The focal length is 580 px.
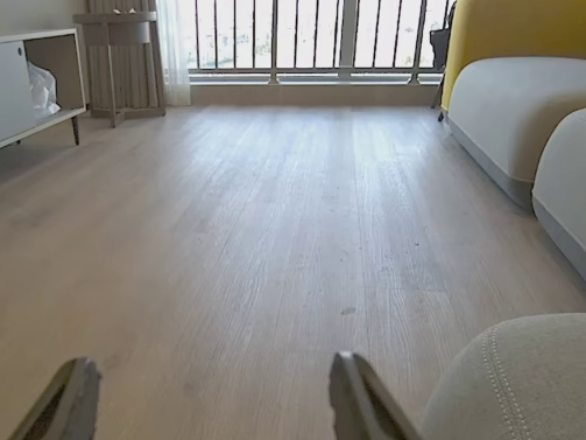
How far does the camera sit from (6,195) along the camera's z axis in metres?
1.97

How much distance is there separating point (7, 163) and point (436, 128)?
1.98m

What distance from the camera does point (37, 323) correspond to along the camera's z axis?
3.748 feet

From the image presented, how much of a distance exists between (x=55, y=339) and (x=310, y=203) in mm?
1005

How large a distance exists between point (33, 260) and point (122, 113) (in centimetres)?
211.2

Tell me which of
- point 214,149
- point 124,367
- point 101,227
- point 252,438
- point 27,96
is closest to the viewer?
point 252,438

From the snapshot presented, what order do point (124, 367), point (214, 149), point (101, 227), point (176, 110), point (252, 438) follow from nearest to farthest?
1. point (252, 438)
2. point (124, 367)
3. point (101, 227)
4. point (214, 149)
5. point (176, 110)

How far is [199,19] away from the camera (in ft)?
12.14

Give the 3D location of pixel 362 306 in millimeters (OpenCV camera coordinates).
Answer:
(146, 186, 1259)

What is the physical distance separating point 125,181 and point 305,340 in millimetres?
1269

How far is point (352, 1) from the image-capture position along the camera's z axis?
3634 mm

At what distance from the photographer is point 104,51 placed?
3236mm

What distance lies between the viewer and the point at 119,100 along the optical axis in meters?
3.38

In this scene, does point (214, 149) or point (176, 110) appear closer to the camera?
point (214, 149)

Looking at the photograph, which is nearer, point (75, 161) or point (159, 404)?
point (159, 404)

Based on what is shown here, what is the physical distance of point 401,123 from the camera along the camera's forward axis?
3119mm

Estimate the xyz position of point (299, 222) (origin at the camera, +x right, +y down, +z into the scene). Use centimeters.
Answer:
(1.6, 1.0, 172.9)

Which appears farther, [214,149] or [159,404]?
[214,149]

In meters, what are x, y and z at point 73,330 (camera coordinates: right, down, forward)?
(-0.446, 0.225, 1.119)

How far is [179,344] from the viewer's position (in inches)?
42.91

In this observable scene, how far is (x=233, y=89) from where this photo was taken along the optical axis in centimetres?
375.5

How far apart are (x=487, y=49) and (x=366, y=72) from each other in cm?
114.8

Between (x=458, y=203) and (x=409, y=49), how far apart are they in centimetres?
205.3
